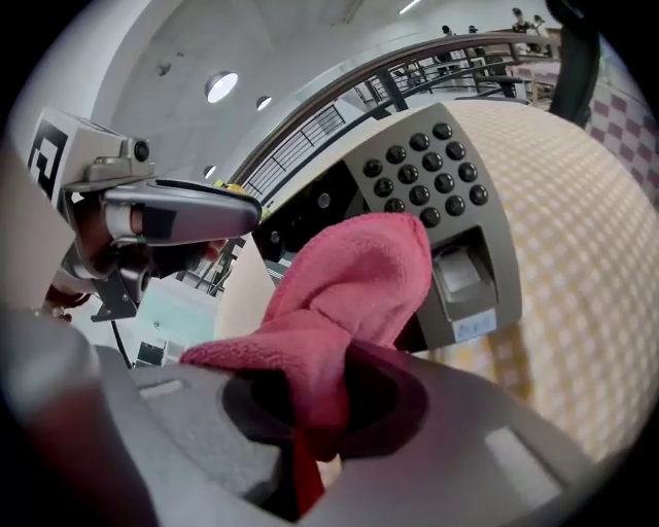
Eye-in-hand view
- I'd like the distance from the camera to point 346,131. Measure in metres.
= 0.7
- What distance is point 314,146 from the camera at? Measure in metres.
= 5.8
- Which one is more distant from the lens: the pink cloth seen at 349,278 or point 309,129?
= point 309,129
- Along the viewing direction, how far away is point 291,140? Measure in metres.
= 5.4
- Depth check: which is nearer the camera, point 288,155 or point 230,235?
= point 230,235
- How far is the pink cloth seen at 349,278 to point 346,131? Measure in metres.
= 1.0
